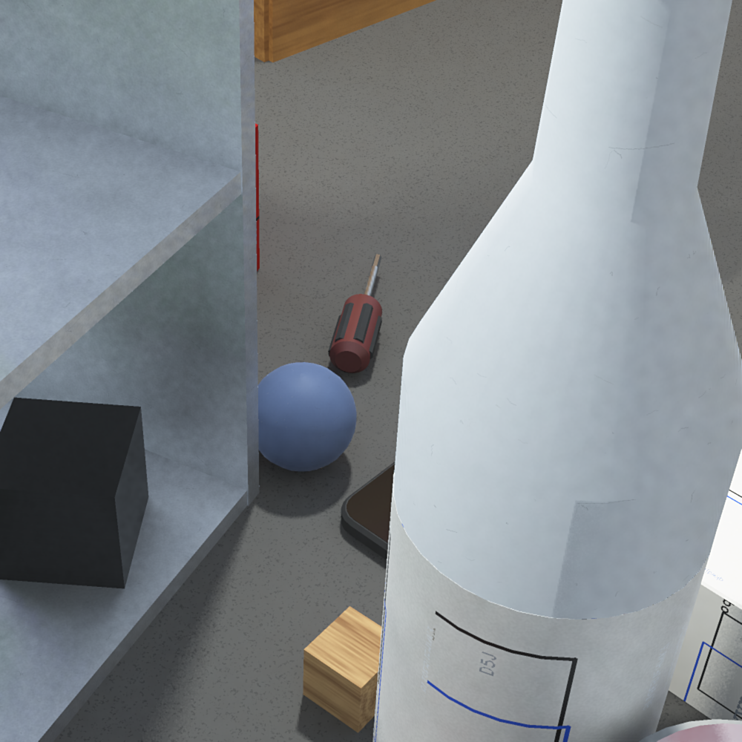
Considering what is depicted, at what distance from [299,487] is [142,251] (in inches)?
6.53

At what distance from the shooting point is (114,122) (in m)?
0.432

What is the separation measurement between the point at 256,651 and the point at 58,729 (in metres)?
0.071

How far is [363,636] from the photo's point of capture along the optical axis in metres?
0.439

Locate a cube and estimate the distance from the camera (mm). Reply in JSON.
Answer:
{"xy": [344, 668], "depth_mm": 428}

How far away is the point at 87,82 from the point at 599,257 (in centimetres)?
23.4

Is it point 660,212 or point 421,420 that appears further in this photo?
point 421,420

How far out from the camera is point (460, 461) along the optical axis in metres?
0.271

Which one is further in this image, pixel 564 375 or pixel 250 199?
pixel 250 199

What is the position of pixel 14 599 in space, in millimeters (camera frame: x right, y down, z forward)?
(-124, 79, 464)

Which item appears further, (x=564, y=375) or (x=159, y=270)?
(x=159, y=270)

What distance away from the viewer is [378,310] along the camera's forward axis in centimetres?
59.2

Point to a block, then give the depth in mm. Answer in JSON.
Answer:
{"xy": [70, 492], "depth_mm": 442}

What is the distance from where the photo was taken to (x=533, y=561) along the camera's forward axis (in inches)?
10.88

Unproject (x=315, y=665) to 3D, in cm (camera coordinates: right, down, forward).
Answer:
(-1.8, 9.6, 43.4)

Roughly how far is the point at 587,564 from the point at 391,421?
284mm

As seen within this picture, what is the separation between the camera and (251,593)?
482mm

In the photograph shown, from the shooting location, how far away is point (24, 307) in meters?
0.361

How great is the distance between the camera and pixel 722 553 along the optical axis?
43.0cm
